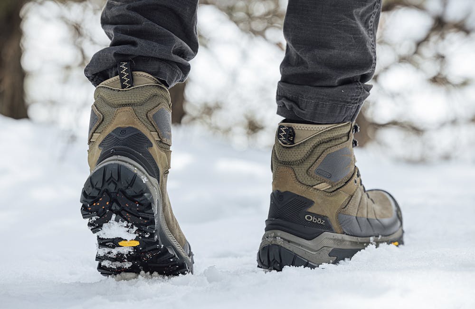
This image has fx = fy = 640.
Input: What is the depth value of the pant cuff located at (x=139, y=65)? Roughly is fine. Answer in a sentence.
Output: Relative to the camera, the pant cuff located at (x=139, y=65) sits at a depth of 0.93 m.
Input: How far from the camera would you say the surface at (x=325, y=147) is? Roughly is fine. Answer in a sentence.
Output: The picture puts the surface at (x=325, y=147) at a depth of 1.00 m.
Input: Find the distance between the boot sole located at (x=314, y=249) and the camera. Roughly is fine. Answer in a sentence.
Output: The camera's distance to the boot sole located at (x=314, y=249) comes out to 0.98 m.
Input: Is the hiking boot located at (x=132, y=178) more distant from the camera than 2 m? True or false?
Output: False
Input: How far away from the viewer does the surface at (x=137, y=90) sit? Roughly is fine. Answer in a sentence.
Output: From the viewpoint of this photo, the surface at (x=137, y=90) is 0.92 m away.
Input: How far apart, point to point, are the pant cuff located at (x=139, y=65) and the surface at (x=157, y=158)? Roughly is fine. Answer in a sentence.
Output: Measured in 3D, the distance from the pant cuff located at (x=139, y=65) to the surface at (x=157, y=158) is 0.14 m.
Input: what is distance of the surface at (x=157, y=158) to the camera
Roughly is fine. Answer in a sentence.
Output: Seen from the camera, the surface at (x=157, y=158) lies at a depth of 0.92 m.
